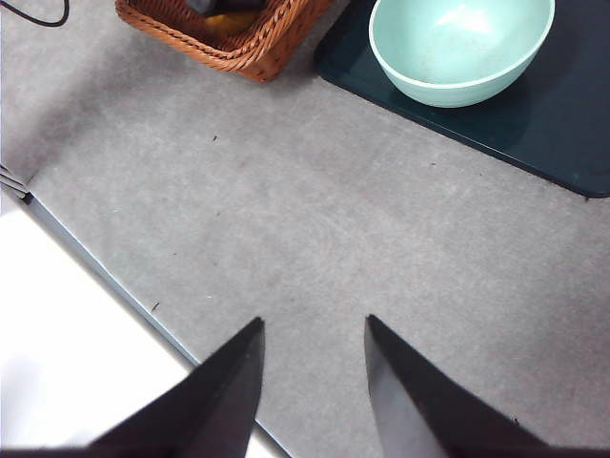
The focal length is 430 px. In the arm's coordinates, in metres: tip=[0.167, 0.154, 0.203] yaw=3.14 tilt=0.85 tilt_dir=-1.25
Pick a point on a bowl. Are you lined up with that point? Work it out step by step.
Bowl: pixel (452, 52)
Going straight down, the gripper lands at: (404, 382)
Offset right in the picture ~ 0.060 m
Offset up in the picture ~ 0.248 m
Picture right, in the arm's axes = (cos(yaw), sin(yaw)) = (cos(3.14), sin(3.14)) = (-1.000, 0.002)
Picture up, in the arm's axes = (-sin(yaw), cos(yaw)) = (-0.002, -1.000)
Move = offset right * picture right + offset up * picture up = 0.060 * (-1.000, 0.002) + 0.248 * (-0.002, -1.000) = (-0.060, -0.248) m
New position = tip + move = (0.167, 0.154) + (-0.060, -0.248) = (0.107, -0.094) m
Length of the move = sqrt((-0.060)**2 + (-0.248)**2) = 0.255 m
Lined up (within 0.02 m)? 0.255 >= 0.02, so no
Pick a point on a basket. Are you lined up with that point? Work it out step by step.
Basket: pixel (257, 52)
Going straight down, the gripper lands at: (404, 382)
Offset right in the picture ~ -0.082 m
Offset up in the picture ~ 0.235 m
Picture right, in the arm's axes = (cos(yaw), sin(yaw)) = (cos(3.14), sin(3.14)) = (-1.000, 0.002)
Picture up, in the arm's axes = (-sin(yaw), cos(yaw)) = (-0.002, -1.000)
Move = offset right * picture right + offset up * picture up = -0.082 * (-1.000, 0.002) + 0.235 * (-0.002, -1.000) = (0.082, -0.235) m
New position = tip + move = (0.167, 0.154) + (0.082, -0.235) = (0.249, -0.081) m
Length of the move = sqrt(0.082**2 + (-0.235)**2) = 0.249 m
Lined up (within 0.02 m)? 0.249 >= 0.02, so no
